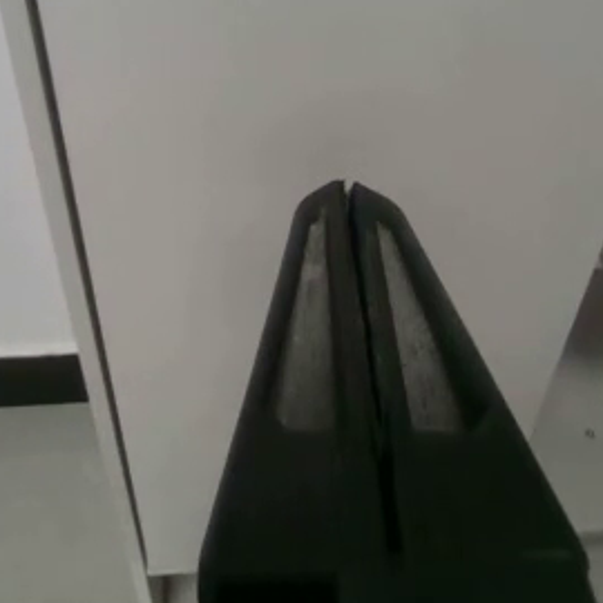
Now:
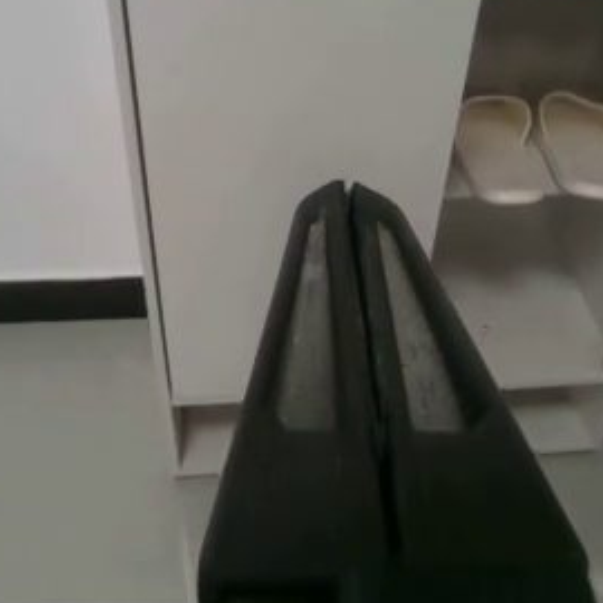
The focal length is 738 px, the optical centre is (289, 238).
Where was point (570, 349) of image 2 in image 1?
out of view
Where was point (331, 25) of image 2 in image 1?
out of view
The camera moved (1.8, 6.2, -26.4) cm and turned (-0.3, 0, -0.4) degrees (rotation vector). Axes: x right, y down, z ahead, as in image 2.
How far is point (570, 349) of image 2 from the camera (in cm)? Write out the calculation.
Match in image 1: out of view, so can't triangulate
Estimated depth ≈ 88.2 cm
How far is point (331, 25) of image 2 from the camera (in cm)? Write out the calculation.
Match in image 1: out of view, so can't triangulate
Estimated depth ≈ 52.6 cm
